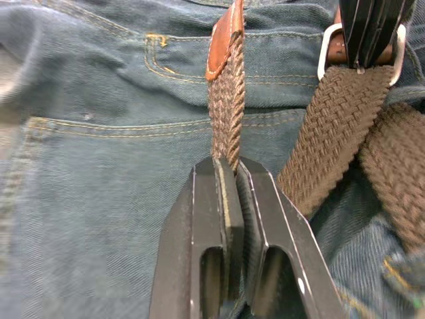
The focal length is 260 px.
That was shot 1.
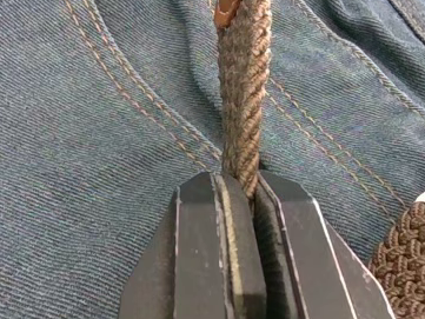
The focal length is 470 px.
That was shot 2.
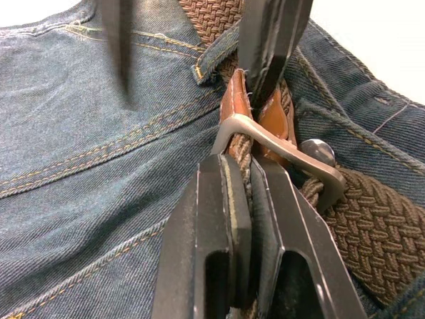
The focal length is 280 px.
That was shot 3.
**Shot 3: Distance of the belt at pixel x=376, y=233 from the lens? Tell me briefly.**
Estimated at 82 mm.

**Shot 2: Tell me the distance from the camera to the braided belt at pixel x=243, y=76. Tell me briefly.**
Looks like 84 mm.

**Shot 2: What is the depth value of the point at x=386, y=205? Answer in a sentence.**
I'd estimate 118 mm.

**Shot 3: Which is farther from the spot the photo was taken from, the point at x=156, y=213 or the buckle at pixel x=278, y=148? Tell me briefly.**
The point at x=156, y=213, by depth.

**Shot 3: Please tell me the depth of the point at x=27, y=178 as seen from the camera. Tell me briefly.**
About 141 mm.

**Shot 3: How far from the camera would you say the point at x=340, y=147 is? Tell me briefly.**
107 mm.

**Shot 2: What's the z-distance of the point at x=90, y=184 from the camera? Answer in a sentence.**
The depth is 106 mm.

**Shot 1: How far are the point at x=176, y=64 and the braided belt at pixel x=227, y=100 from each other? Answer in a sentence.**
The distance is about 119 mm.

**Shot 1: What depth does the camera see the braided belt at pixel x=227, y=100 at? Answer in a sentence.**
Its depth is about 93 mm.

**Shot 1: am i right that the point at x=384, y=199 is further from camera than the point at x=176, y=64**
no

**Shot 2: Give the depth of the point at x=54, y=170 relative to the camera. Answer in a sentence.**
It's roughly 105 mm from the lens.

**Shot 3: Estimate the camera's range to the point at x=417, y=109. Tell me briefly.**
110 mm or so.

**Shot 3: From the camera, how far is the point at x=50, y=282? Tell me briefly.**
About 104 mm.

